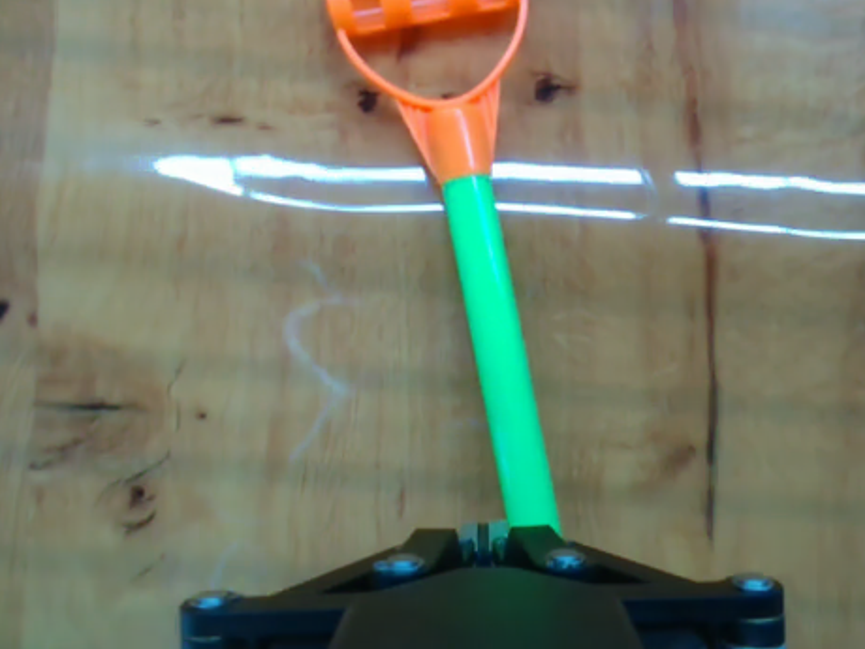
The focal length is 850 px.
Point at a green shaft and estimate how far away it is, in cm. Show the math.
Location: (519, 450)
Endpoints: (476, 361), (525, 351)
Size in pixels = √((525 − 476)² + (361 − 351)²) = 50 px
Actual size ≈ 1.9 cm
Depth = focal length × actual size / size in pixels = 850 × 1.9 / 50 = 32.3 cm
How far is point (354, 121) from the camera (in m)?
0.340
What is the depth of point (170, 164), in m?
0.336
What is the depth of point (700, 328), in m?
0.350
